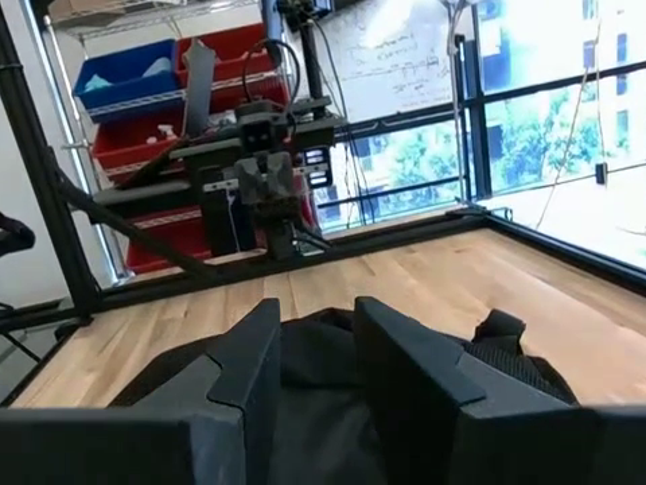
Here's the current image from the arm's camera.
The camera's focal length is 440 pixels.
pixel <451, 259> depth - 0.69m
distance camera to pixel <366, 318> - 0.10m
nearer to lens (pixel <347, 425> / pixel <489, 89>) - pixel <347, 425>
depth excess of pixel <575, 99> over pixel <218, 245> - 2.77m
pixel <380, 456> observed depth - 0.26m
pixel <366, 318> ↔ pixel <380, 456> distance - 0.19m
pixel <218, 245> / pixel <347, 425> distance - 0.90m
